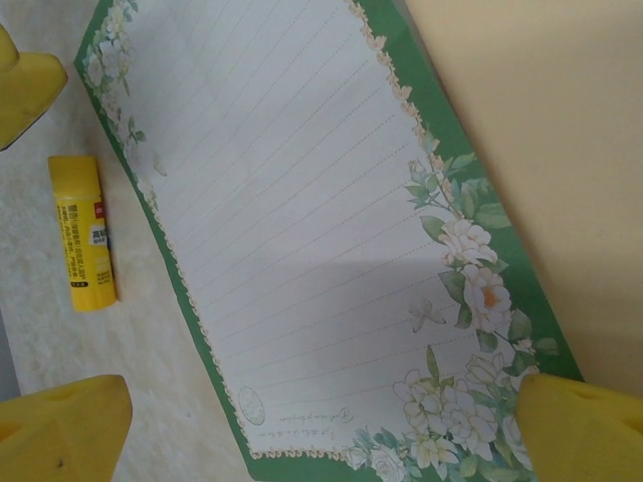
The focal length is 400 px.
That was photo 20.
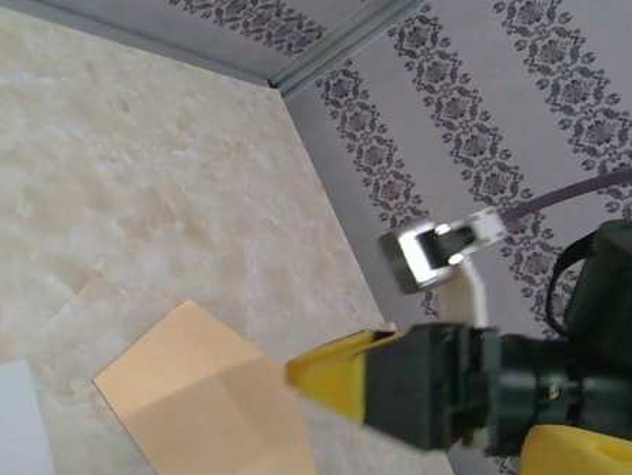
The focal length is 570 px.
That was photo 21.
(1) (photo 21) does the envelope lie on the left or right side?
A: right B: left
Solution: B
